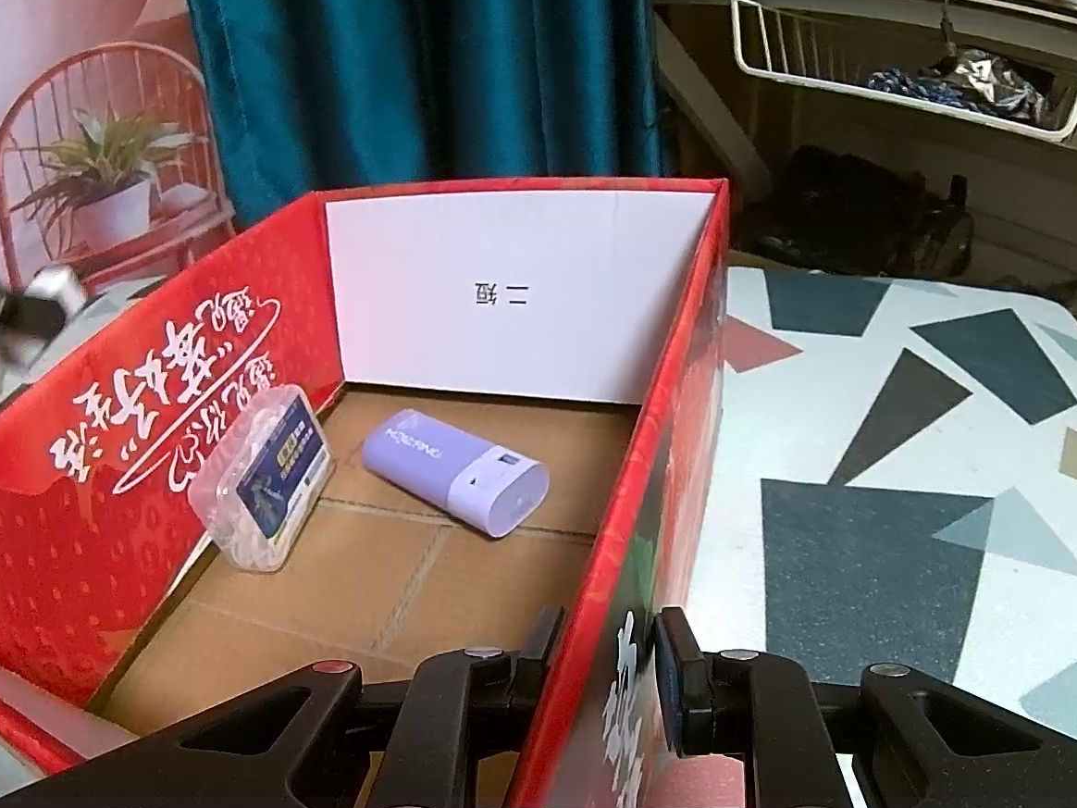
Q1. Check whether the width of the lilac power bank at (491, 486) is under 0.08 m.
A1. Yes.

Q2. For the log: distance between the blue label at (290, 449) and the lilac power bank at (491, 486)? Measure in m.
A2. 0.093 m.

